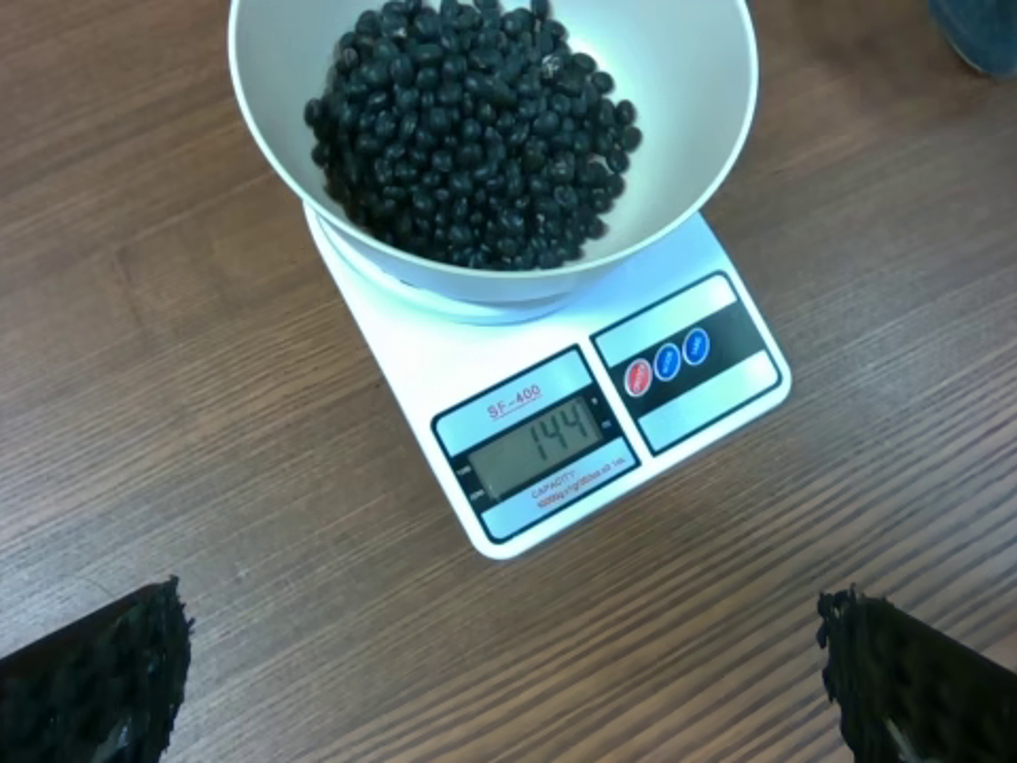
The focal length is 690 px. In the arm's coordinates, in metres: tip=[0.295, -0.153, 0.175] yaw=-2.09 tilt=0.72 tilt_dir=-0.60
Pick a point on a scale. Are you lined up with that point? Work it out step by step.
Scale: at (566, 393)
Where the gripper would land if lowered vertically: (486, 587)
Error right in the picture ≈ 0.029 m
Error up in the picture ≈ 0.076 m
Picture right, in the arm's axes = (cos(yaw), sin(yaw)) = (cos(-2.09), sin(-2.09)) = (-0.496, -0.868)
Picture up, in the arm's axes = (-sin(yaw), cos(yaw)) = (0.868, -0.496)
Move = error right · picture right + error up · picture up = 0.029 · (-0.496, -0.868) + 0.076 · (0.868, -0.496) = (0.052, -0.063) m
Goal = tip + move = (0.295, -0.153) + (0.052, -0.063) = (0.347, -0.216) m
Length of the move = √(0.052² + (-0.063)²) = 0.082 m
Lined up (within 0.02 m)? 0.082 ≥ 0.02, so no
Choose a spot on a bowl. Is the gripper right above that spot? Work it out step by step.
Bowl: at (674, 49)
Where the gripper would land if lowered vertically: (486, 587)
Error right in the picture ≈ 0.065 m
Error up in the picture ≈ 0.201 m
Picture right, in the arm's axes = (cos(yaw), sin(yaw)) = (cos(-2.09), sin(-2.09)) = (-0.496, -0.868)
Picture up, in the arm's axes = (-sin(yaw), cos(yaw)) = (0.868, -0.496)
Move = error right · picture right + error up · picture up = 0.065 · (-0.496, -0.868) + 0.201 · (0.868, -0.496) = (0.142, -0.156) m
Goal = tip + move = (0.295, -0.153) + (0.142, -0.156) = (0.437, -0.309) m
Length of the move = √(0.142² + (-0.156)²) = 0.211 m
Lined up (within 0.02 m)? 0.211 ≥ 0.02, so no
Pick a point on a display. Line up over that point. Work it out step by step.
Display: at (556, 435)
Where the gripper would land if lowered vertically: (486, 587)
Error right in the picture ≈ 0.025 m
Error up in the picture ≈ 0.059 m
Picture right, in the arm's axes = (cos(yaw), sin(yaw)) = (cos(-2.09), sin(-2.09)) = (-0.496, -0.868)
Picture up, in the arm's axes = (-sin(yaw), cos(yaw)) = (0.868, -0.496)
Move = error right · picture right + error up · picture up = 0.025 · (-0.496, -0.868) + 0.059 · (0.868, -0.496) = (0.039, -0.051) m
Goal = tip + move = (0.295, -0.153) + (0.039, -0.051) = (0.334, -0.204) m
Length of the move = √(0.039² + (-0.051)²) = 0.064 m
Lined up before moving (within 0.02 m)? 0.064 ≥ 0.02, so no
